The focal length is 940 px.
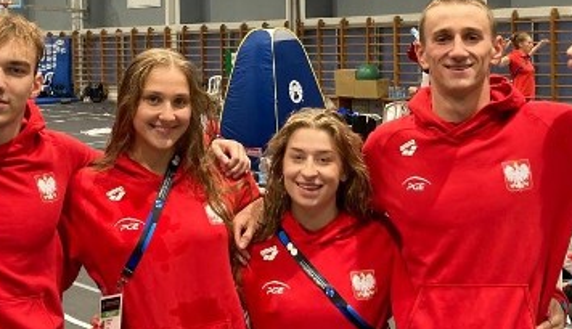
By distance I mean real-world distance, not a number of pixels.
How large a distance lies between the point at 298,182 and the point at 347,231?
22cm

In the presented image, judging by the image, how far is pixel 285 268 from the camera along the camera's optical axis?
2.89 meters

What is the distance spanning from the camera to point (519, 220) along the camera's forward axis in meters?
2.64

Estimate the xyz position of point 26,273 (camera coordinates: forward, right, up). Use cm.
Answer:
(260, -73, -31)

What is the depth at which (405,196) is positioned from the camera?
2741 millimetres

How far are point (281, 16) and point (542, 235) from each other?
76.6ft

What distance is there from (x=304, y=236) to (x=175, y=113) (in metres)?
0.55

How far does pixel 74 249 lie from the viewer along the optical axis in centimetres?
285

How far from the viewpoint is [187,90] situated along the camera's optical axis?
2.87m

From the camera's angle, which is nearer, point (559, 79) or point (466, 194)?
point (466, 194)

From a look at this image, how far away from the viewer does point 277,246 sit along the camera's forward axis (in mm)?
2926

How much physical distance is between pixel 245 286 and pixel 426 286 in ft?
1.93

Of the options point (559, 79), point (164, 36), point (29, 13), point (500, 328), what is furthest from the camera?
point (29, 13)

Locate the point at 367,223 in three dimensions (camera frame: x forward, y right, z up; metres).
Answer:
(2.91, 0.25, -0.18)

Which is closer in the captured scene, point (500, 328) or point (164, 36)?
point (500, 328)

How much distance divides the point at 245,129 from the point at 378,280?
395 centimetres

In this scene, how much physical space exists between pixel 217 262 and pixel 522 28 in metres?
18.4

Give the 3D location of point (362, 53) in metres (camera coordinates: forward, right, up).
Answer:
(23.47, 1.87, 2.72)

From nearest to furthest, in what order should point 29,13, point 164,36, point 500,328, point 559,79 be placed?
point 500,328
point 559,79
point 164,36
point 29,13

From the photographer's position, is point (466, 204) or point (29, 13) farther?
point (29, 13)

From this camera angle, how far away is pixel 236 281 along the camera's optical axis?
295 cm

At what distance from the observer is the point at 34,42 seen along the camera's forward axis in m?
2.68

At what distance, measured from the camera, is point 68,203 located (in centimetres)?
285
